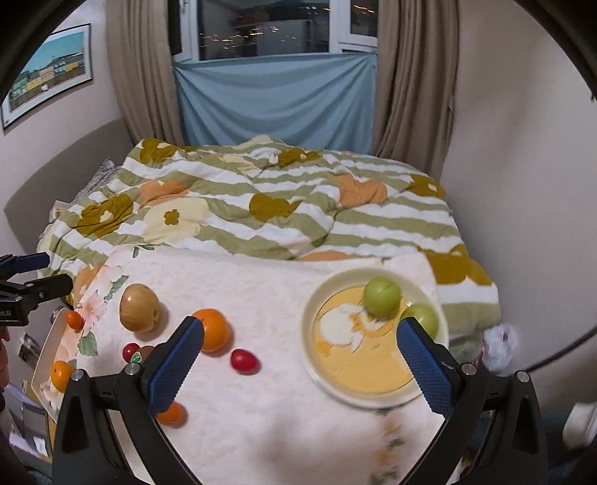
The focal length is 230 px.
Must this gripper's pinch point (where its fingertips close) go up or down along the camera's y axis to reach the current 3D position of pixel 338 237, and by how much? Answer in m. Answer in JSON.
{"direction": "up", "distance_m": 0.093}

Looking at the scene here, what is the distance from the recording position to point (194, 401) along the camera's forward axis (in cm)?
22.0

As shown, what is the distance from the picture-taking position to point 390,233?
0.703 meters

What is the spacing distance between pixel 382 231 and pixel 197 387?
67.2cm

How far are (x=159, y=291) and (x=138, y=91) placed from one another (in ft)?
4.968

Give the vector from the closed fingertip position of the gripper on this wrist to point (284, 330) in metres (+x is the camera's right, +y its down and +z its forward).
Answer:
(-0.020, 0.064, 0.167)

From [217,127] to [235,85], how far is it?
0.339 m

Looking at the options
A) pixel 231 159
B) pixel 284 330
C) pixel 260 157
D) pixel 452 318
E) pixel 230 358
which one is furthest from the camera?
pixel 260 157

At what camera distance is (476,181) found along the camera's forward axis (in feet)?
2.478

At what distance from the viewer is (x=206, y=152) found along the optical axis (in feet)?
3.778

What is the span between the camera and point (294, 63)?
3.306ft

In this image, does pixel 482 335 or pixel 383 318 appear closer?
pixel 383 318

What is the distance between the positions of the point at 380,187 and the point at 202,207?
0.682 meters

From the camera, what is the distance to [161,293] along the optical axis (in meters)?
0.333

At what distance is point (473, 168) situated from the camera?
76.5cm

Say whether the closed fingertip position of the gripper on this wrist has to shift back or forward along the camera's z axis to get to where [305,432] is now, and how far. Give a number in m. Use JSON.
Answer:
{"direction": "forward", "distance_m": 0.073}

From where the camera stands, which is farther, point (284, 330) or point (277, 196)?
point (277, 196)

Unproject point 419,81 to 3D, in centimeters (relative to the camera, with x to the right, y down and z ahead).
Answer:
(64.8, -93.9, 84.1)

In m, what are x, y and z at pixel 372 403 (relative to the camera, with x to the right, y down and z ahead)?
(0.077, 0.155, 0.195)

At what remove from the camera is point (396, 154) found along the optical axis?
1.198 meters

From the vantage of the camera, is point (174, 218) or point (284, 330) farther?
point (174, 218)

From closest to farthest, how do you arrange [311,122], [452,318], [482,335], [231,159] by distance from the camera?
[452,318]
[482,335]
[231,159]
[311,122]

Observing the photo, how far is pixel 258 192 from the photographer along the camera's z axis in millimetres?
786

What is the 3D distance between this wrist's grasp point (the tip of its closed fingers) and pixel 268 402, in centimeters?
17.2

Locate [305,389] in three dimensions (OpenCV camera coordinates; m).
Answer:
(0.007, 0.160, 0.239)

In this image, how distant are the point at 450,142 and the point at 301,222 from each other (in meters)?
1.020

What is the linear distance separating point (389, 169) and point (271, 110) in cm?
83.1
